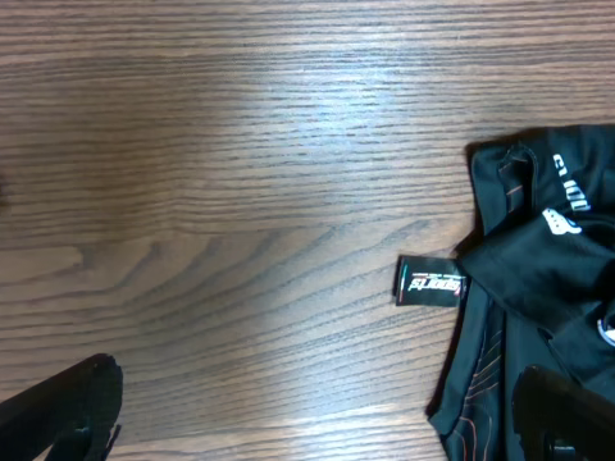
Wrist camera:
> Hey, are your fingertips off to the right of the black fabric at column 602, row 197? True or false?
False.
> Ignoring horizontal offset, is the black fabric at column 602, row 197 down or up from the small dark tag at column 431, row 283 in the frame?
Up.
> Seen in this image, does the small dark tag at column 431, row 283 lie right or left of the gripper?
Right.
